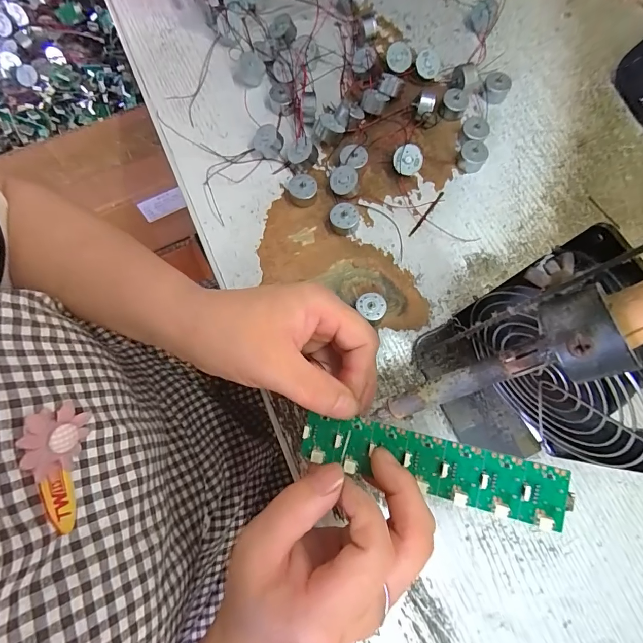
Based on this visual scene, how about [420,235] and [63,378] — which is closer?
[63,378]

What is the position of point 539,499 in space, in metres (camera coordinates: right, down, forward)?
(0.108, 0.088, 0.181)

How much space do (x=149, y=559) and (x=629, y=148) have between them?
19.77 inches

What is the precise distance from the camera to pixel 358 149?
12.07 inches

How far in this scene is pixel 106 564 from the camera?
0.644 feet

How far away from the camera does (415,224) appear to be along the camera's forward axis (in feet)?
1.01

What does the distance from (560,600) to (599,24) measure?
52.6cm

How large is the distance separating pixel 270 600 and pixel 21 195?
0.31m

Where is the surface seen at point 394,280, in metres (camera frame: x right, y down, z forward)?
(0.059, -0.034, 0.298)

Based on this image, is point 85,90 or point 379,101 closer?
point 379,101

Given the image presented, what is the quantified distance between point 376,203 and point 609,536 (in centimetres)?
29.9

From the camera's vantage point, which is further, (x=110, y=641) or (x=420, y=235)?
(x=420, y=235)

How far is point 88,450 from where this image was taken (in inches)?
8.35

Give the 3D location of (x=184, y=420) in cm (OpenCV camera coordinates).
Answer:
(-13.5, 9.8, 36.1)

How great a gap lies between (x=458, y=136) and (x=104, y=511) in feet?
1.27

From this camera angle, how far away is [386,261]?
301 millimetres

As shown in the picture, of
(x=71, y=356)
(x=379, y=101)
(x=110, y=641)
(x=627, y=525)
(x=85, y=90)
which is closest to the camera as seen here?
(x=110, y=641)

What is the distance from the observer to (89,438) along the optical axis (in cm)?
21.3

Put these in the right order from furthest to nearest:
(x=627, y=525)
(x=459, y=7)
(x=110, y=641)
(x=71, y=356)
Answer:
1. (x=459, y=7)
2. (x=627, y=525)
3. (x=71, y=356)
4. (x=110, y=641)

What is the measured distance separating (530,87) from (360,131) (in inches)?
6.88

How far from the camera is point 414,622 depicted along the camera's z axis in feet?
0.78

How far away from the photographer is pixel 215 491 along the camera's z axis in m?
0.36

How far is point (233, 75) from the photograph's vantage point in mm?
342
